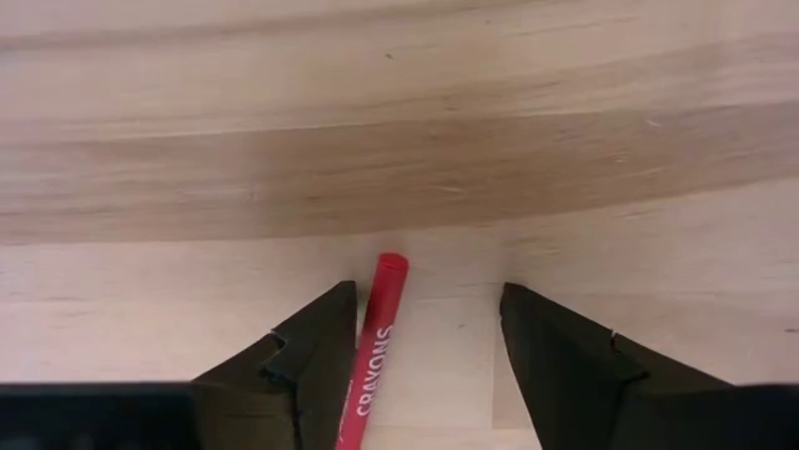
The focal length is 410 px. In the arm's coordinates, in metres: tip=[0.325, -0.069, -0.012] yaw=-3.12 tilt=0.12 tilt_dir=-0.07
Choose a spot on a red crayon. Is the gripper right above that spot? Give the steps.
Red crayon: at (372, 356)
Spot straight below the gripper: (434, 297)
Offset right in the image ≈ -0.016 m
Offset up in the image ≈ -0.016 m
Image right, in the arm's axes = (cos(yaw), sin(yaw)) = (cos(-3.12), sin(-3.12)) = (-1.000, -0.022)
Image up, in the arm's axes = (-sin(yaw), cos(yaw)) = (0.022, -1.000)
Move = offset right × image right + offset up × image up = -0.016 × (-1.000, -0.022) + (-0.016) × (0.022, -1.000) = (0.016, 0.016) m
Goal = tip + move = (0.325, -0.069) + (0.016, 0.016) = (0.341, -0.053) m
Length of the move = √(0.016² + 0.016²) = 0.023 m
Lined up (within 0.02 m)? 0.023 ≥ 0.02, so no
